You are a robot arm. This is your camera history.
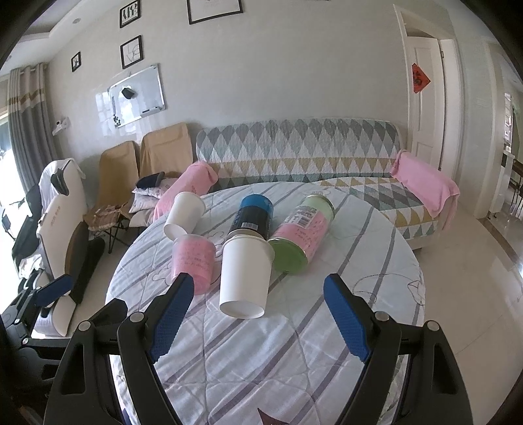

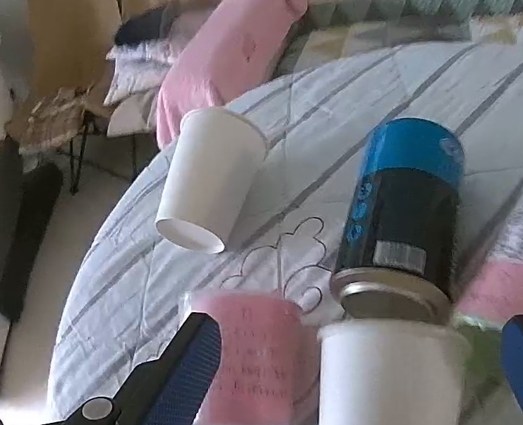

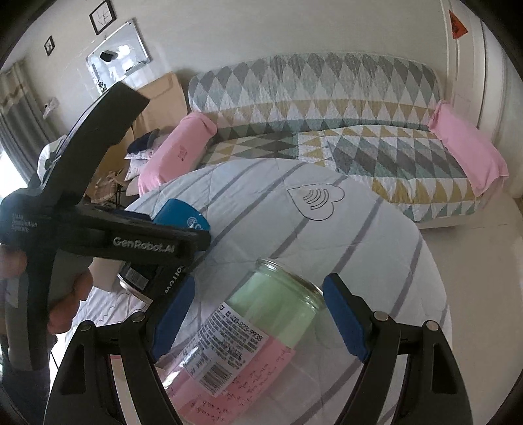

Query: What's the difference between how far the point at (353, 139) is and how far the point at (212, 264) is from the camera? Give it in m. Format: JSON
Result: {"answer_m": 0.64}
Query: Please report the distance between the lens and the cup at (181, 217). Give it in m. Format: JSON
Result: {"answer_m": 0.20}
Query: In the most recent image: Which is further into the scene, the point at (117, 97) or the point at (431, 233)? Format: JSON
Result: {"answer": "point at (431, 233)"}
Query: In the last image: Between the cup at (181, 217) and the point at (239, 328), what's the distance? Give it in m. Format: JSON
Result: {"answer_m": 0.13}
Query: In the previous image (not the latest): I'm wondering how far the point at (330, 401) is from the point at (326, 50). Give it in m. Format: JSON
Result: {"answer_m": 1.08}
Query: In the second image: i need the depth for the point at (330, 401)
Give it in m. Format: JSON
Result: {"answer_m": 0.17}
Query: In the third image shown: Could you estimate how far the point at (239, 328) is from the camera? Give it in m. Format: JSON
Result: {"answer_m": 0.11}
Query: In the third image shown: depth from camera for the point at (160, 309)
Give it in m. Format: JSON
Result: {"answer_m": 0.08}
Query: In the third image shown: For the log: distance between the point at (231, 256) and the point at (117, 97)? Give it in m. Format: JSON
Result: {"answer_m": 0.18}
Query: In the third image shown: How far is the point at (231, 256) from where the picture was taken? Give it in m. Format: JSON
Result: {"answer_m": 0.21}
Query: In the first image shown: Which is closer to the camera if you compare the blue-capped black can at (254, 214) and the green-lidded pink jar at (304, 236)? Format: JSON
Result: {"answer": "green-lidded pink jar"}
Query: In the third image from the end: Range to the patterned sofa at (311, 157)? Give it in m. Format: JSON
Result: {"answer_m": 1.29}
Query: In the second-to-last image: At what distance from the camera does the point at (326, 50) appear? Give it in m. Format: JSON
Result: {"answer_m": 1.10}
